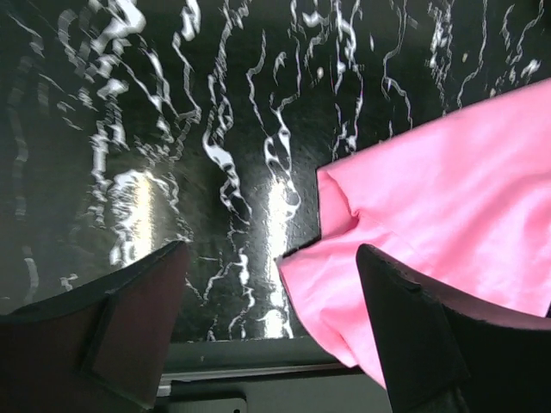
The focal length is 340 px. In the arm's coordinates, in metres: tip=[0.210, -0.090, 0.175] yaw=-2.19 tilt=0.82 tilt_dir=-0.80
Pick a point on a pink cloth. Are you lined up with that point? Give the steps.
Pink cloth: at (450, 197)
Spot straight below the gripper: (239, 218)
Gap right in the picture ≈ 0.217 m
Gap up in the picture ≈ 0.021 m
Picture right, in the arm's axes = (cos(yaw), sin(yaw)) = (cos(-2.19), sin(-2.19)) = (-0.580, -0.814)
Picture up, in the arm's axes = (-sin(yaw), cos(yaw)) = (0.814, -0.580)
Move = gap right * picture right + gap up * picture up = 0.217 * (-0.580, -0.814) + 0.021 * (0.814, -0.580) = (-0.109, -0.189) m
New position = tip + move = (0.210, -0.090) + (-0.109, -0.189) = (0.101, -0.279) m
Distance to move = sqrt((-0.109)^2 + (-0.189)^2) = 0.218 m
Lined up (within 0.02 m)? 0.218 >= 0.02, so no
